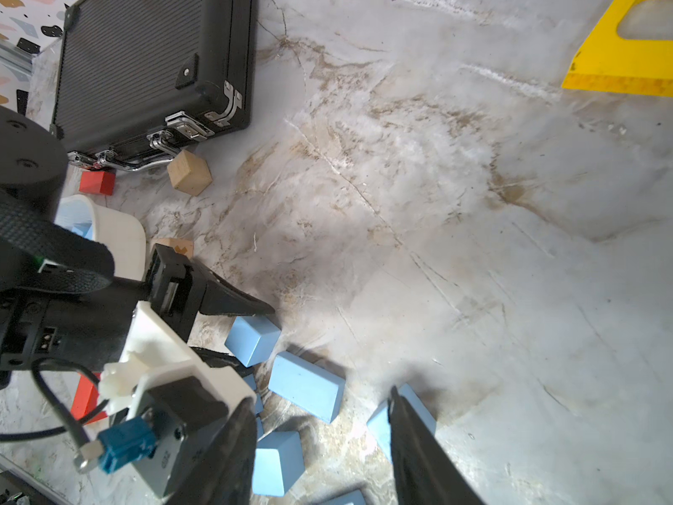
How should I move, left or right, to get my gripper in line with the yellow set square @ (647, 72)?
right
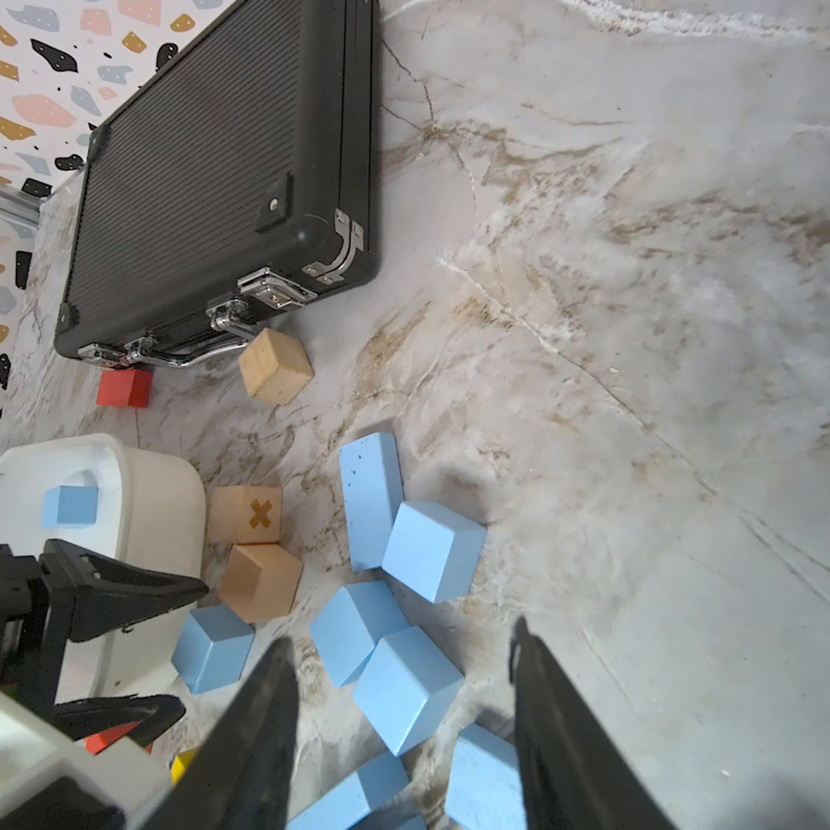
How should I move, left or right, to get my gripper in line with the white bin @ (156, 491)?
left
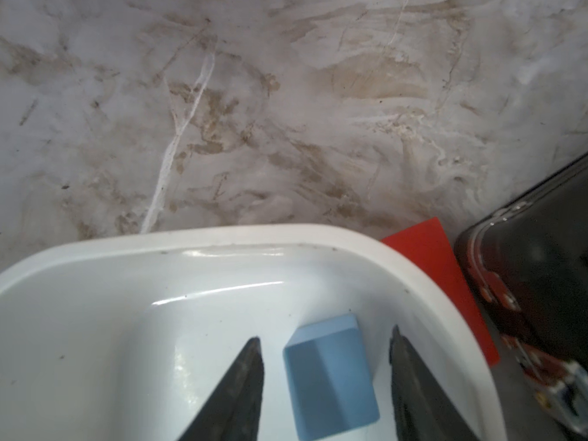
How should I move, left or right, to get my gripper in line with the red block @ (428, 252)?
right
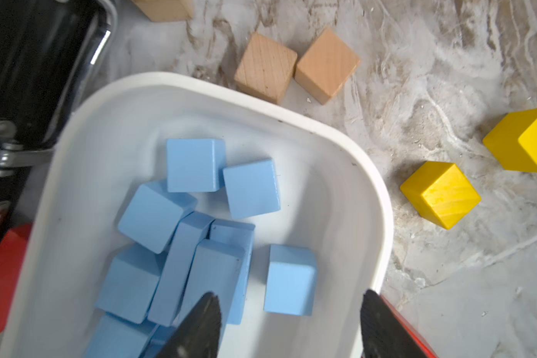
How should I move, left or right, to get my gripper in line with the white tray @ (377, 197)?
right
